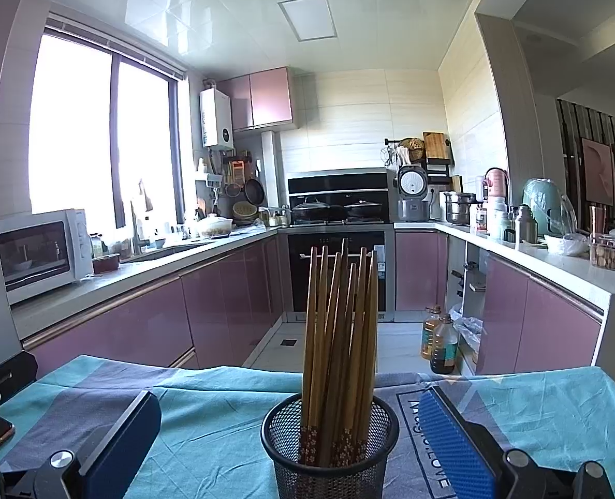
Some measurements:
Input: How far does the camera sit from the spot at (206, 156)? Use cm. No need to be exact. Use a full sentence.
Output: From the viewpoint of this photo, the spot at (206, 156) is 244 centimeters away.
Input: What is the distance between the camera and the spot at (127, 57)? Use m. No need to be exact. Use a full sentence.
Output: From where the picture was taken, the spot at (127, 57) is about 1.59 meters away.
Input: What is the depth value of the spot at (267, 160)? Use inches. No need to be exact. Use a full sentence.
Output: The camera sees the spot at (267, 160) at a depth of 113 inches.
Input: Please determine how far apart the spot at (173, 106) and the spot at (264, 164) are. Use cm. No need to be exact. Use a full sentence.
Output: The actual distance between the spot at (173, 106) and the spot at (264, 164) is close to 100 centimeters.
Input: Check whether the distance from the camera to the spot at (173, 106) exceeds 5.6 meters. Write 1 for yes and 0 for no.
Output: 0
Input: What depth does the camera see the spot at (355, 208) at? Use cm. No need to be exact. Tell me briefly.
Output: The depth of the spot at (355, 208) is 248 centimeters.
